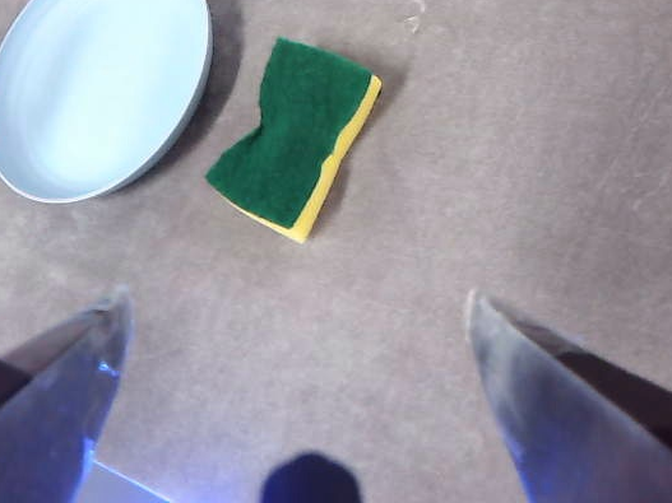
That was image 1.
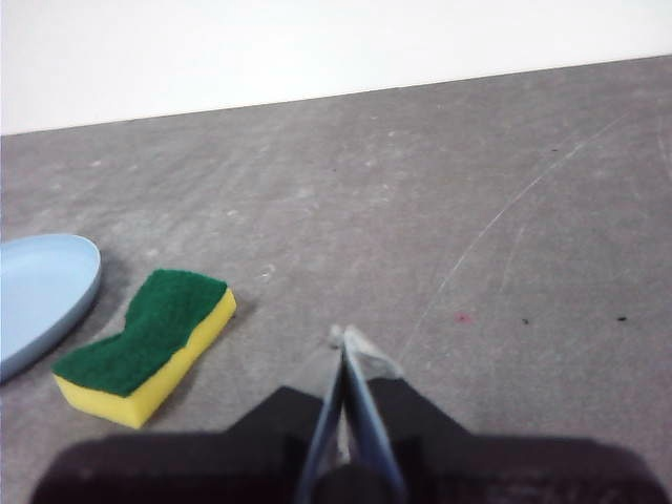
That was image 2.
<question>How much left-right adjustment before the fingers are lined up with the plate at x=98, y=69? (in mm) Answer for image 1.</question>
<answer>153 millimeters left.</answer>
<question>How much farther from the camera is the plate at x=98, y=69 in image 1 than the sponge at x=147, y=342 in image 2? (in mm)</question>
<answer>151 millimeters.</answer>
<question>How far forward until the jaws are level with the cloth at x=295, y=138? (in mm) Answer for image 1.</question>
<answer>~190 millimeters.</answer>
